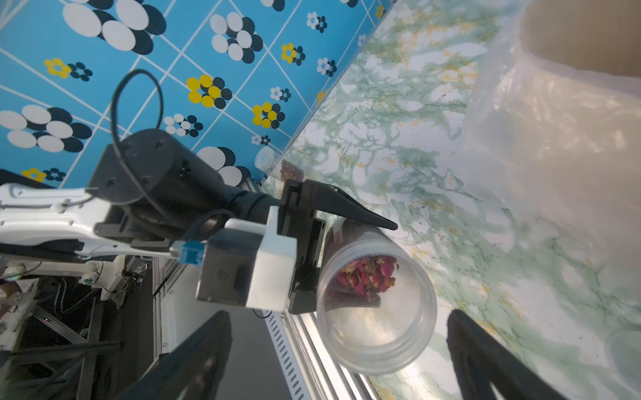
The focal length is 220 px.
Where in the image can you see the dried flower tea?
(367, 275)

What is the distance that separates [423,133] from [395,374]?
39.4cm

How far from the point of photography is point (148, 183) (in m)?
0.16

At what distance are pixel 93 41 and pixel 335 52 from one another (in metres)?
0.55

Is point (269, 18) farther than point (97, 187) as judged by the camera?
Yes

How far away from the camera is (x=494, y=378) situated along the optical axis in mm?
63

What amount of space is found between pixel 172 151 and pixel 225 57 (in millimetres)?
498

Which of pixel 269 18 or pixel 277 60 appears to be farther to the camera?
pixel 277 60

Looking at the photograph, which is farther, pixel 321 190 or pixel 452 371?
pixel 452 371

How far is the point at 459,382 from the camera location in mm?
82

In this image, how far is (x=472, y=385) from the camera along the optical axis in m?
0.08

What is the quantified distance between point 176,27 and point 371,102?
0.45 meters

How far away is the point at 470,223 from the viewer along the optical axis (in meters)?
0.35

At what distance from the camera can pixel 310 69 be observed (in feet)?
2.19

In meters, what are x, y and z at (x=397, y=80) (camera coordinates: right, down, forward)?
(0.153, -0.256, 0.531)

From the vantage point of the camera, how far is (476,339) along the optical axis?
0.238 feet

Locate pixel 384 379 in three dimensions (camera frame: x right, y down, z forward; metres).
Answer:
(0.078, 0.263, 0.342)

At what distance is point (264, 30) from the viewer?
560 mm
